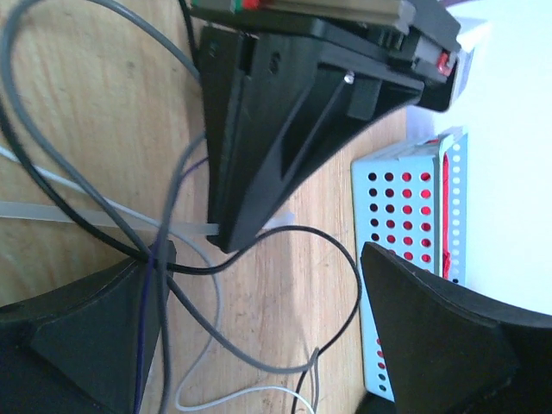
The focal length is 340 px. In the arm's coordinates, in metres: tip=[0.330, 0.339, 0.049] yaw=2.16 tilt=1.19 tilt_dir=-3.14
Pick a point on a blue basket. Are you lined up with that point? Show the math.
Blue basket: at (398, 181)
Where the gripper would land if lowered vertically: (200, 244)
Error right in the picture: about 0.191 m
Error up in the picture: about 0.043 m
Picture right, in the arm's axes = (cos(yaw), sin(yaw)) = (cos(2.16), sin(2.16)) = (-0.556, 0.831)
Picture up, in the arm's axes = (-sin(yaw), cos(yaw)) = (-0.831, -0.556)
Move = error right * picture right + error up * picture up = 0.191 * (-0.556, 0.831) + 0.043 * (-0.831, -0.556) = (-0.142, 0.135) m
New position = tip + move = (0.330, 0.339) + (-0.142, 0.135) = (0.188, 0.474) m
Length of the move = sqrt((-0.142)^2 + 0.135^2) = 0.196 m
Lined up (within 0.02 m)? 0.196 >= 0.02, so no
